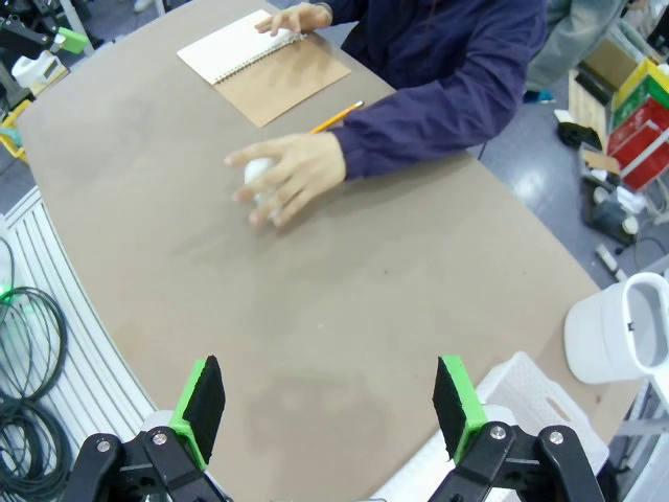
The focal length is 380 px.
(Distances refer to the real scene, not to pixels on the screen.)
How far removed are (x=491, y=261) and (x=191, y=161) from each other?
47.3 centimetres

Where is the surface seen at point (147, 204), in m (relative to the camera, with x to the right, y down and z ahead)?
(-0.276, -0.085, 0.516)

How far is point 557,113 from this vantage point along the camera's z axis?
181.6cm

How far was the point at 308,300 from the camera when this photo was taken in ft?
1.587

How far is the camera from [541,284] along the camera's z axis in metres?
0.512

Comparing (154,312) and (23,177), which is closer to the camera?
(154,312)

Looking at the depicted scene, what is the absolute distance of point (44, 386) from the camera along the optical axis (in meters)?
0.527

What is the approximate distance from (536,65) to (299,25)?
1652mm

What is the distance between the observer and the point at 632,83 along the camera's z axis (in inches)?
69.23

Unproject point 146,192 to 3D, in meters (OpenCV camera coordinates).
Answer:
(-0.283, -0.104, 0.522)

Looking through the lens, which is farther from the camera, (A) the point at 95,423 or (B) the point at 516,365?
(A) the point at 95,423

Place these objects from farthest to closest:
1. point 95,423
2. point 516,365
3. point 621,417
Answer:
point 95,423, point 621,417, point 516,365

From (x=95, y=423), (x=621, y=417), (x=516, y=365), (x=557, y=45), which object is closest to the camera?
(x=516, y=365)

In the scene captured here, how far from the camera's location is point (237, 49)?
24.81 inches

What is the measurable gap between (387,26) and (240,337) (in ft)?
2.116

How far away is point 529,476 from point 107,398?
0.670 meters

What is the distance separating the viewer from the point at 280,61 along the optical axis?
0.627 m

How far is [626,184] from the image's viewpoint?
5.602 ft

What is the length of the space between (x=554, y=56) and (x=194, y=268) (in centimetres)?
193.8

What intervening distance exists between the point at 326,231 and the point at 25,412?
661 mm

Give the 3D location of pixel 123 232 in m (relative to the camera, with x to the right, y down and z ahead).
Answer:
(-0.307, -0.042, 0.498)

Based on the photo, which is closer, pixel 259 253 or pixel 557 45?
pixel 259 253

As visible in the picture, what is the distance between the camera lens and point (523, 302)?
0.501 meters
